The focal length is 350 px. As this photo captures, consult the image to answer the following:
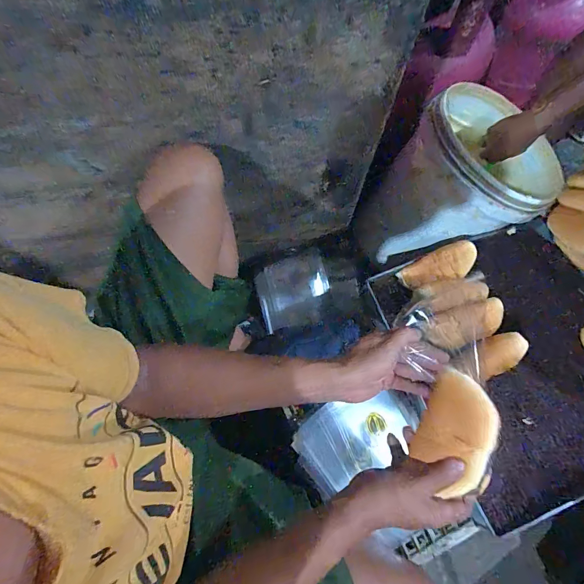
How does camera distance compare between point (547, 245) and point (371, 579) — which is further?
point (547, 245)

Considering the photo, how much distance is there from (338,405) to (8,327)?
50.5 centimetres

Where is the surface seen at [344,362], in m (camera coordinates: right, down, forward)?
(0.060, 0.080, 0.405)

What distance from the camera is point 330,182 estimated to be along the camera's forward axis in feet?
2.29

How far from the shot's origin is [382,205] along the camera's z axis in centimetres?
76.2

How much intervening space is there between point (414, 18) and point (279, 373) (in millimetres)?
464

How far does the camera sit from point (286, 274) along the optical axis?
0.85 m

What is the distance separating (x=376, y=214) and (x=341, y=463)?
1.658 ft

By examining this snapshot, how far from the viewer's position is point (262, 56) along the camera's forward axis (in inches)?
16.48

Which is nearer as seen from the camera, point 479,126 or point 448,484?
point 448,484

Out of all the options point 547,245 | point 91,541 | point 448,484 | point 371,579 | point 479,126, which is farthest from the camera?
point 479,126

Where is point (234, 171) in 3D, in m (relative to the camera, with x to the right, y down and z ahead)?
(-0.104, -0.218, 0.639)

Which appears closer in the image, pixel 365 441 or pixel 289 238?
pixel 365 441

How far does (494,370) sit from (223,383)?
0.49 m

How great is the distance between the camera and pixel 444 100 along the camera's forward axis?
0.67 metres

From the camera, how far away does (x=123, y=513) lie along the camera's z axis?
29.8 cm

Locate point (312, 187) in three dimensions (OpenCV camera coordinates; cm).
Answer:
(4.1, -20.7, 70.5)

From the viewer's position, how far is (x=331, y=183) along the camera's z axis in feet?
2.29

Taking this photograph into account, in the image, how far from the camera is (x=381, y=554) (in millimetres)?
541

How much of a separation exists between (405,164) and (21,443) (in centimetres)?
71.3

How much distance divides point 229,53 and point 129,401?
0.40m

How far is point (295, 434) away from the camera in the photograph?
0.62 metres

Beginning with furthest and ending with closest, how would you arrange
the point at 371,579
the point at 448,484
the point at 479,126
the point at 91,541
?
1. the point at 479,126
2. the point at 371,579
3. the point at 448,484
4. the point at 91,541
